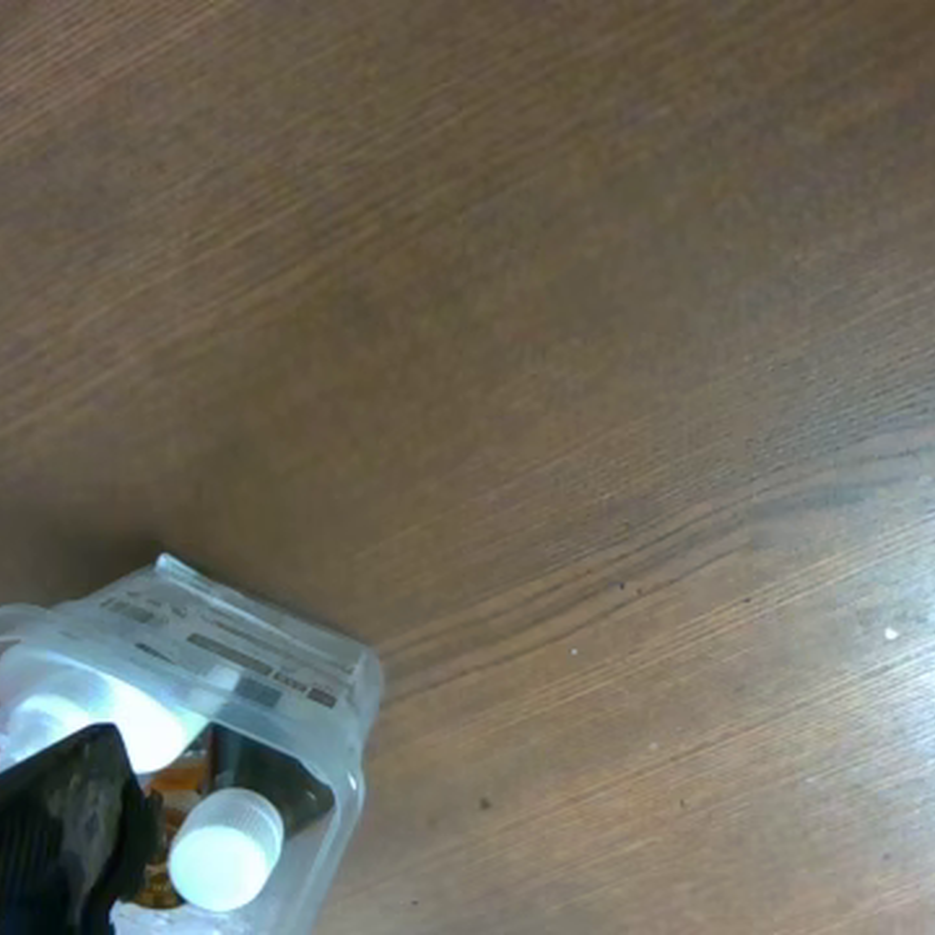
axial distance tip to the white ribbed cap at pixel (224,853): 11.4 cm
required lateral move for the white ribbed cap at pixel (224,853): left
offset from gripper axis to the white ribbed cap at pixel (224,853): 9.8 cm to the left, 14.6 cm down
